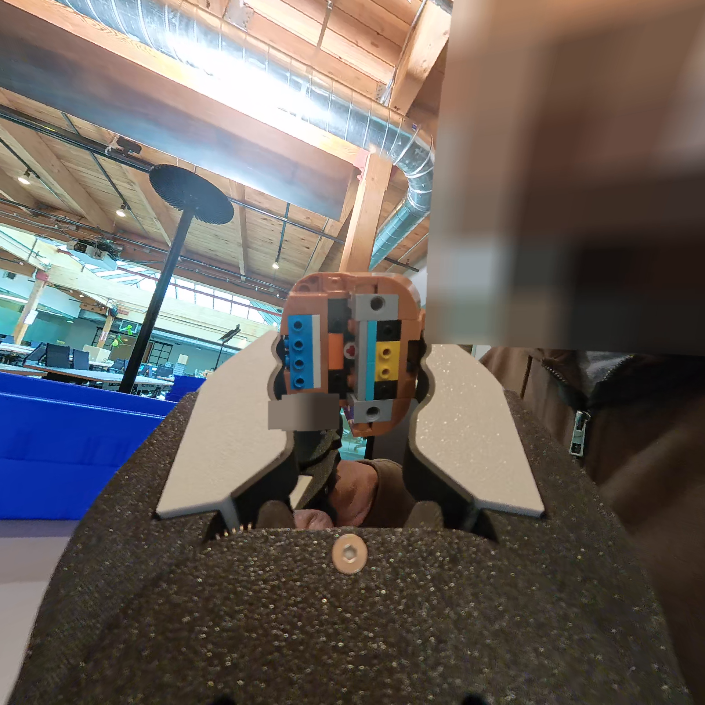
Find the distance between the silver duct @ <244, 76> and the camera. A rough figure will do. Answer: 5 feet
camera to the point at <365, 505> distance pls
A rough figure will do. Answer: 1 foot
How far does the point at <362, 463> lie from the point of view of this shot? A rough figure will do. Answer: 1 foot
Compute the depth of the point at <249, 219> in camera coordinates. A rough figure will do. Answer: 15 feet
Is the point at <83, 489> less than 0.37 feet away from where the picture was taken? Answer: no
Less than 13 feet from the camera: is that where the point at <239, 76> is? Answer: yes
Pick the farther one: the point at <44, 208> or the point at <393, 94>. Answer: the point at <44, 208>
